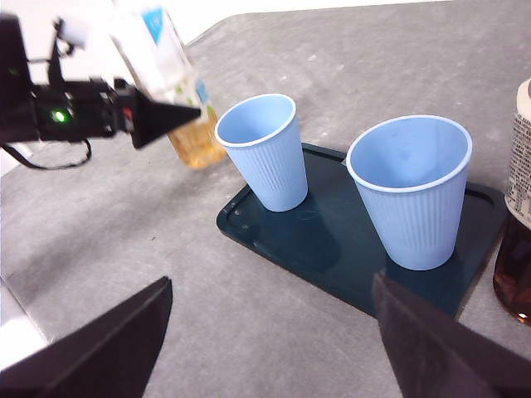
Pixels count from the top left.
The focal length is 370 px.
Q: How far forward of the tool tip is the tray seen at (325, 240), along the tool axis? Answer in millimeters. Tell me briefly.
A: Looks like 219 mm.
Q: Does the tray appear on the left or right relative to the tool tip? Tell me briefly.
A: Right for the tray.
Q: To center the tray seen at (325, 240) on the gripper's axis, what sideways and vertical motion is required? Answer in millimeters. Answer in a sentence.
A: The gripper should go 52 mm to the right and 99 mm down.
